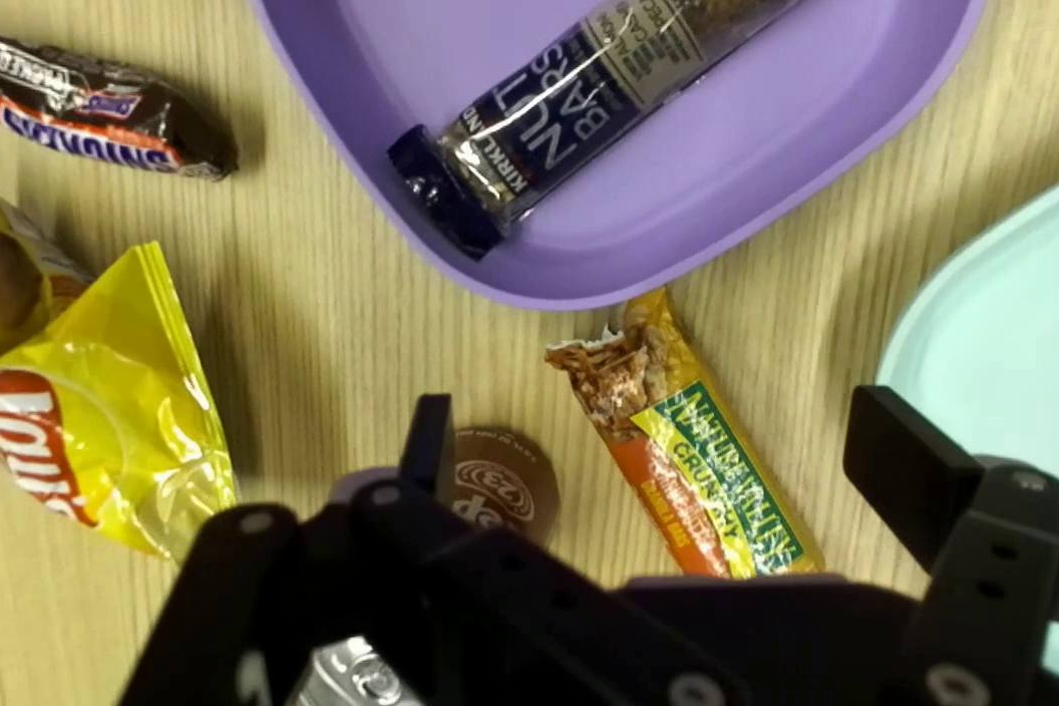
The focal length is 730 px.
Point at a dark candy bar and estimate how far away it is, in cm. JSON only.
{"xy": [93, 107], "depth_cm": 25.0}
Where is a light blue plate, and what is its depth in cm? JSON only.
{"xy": [1016, 353], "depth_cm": 22.2}
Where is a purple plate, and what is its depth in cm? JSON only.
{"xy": [392, 50], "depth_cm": 24.4}
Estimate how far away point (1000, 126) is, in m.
0.212
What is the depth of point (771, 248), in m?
0.233
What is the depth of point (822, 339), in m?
0.236
